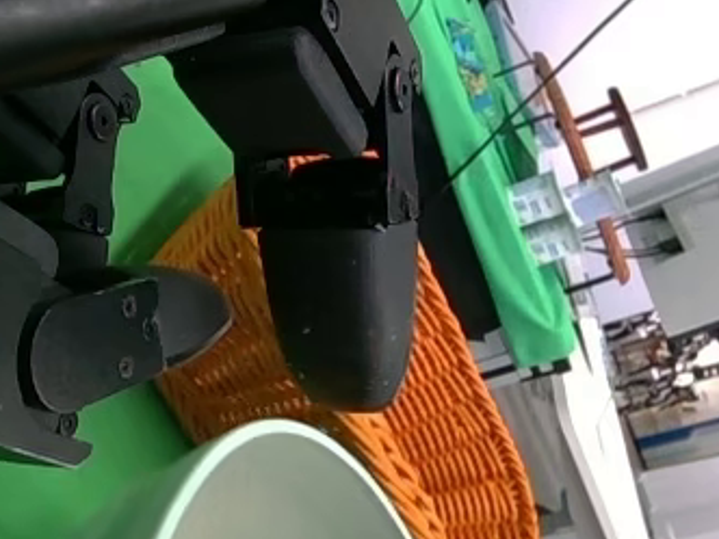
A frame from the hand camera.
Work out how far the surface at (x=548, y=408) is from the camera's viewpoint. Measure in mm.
Depth: 1102 mm.

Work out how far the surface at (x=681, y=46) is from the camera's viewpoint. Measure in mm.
Depth: 1923 mm.

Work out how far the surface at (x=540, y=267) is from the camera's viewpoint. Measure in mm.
Depth: 1071 mm.

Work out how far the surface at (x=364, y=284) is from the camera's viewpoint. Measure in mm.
Depth: 155 mm.

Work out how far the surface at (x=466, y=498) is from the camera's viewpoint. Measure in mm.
Depth: 507 mm.

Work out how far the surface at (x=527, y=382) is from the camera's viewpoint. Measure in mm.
Depth: 1084 mm.

